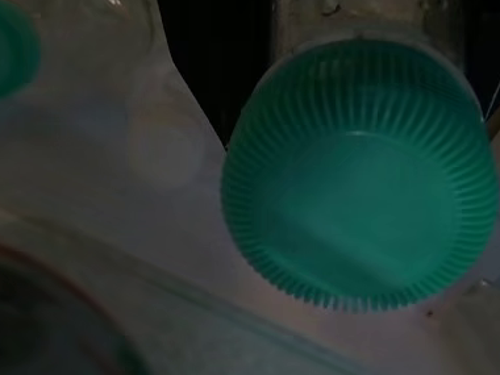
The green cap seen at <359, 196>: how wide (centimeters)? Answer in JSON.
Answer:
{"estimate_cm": 3.4}
